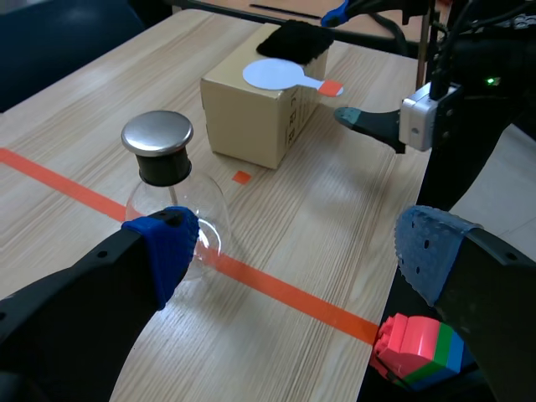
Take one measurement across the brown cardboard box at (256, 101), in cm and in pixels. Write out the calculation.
Real span ≈ 13.3 cm
Opposite edges: (222, 62), (293, 143)
Span in the image = √((293 − 222)² + (143 − 62)²) = 108 px
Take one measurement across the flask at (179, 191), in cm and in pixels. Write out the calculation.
Real span ≈ 8.0 cm
Opposite edges: (125, 215), (210, 178)
Span in the image = √((210 − 125)² + (215 − 178)²) = 93 px
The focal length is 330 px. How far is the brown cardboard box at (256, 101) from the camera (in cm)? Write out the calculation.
Depth = focal length × real span / span in the image = 330 × 13.3 / 108 = 40.6 cm
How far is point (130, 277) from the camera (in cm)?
8.9
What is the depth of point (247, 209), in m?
0.386
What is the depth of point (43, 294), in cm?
6.6
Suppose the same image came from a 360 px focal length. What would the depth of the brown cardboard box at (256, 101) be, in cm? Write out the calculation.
Depth = focal length × real span / span in the image = 360 × 13.3 / 108 = 44.3 cm
